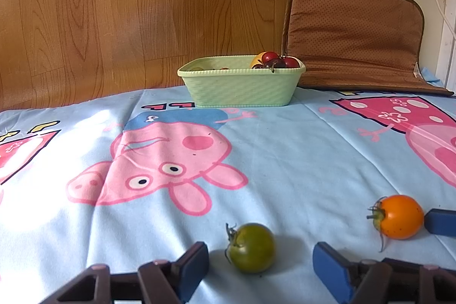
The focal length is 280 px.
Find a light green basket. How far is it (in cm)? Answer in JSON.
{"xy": [237, 86], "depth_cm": 34.6}
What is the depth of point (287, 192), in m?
0.212
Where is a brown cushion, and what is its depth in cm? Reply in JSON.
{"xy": [353, 33], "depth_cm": 54.0}
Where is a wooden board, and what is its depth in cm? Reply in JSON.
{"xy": [87, 9], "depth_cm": 38.6}
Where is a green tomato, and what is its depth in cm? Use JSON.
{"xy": [250, 250], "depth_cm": 14.4}
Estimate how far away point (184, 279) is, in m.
0.107
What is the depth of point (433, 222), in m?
0.175
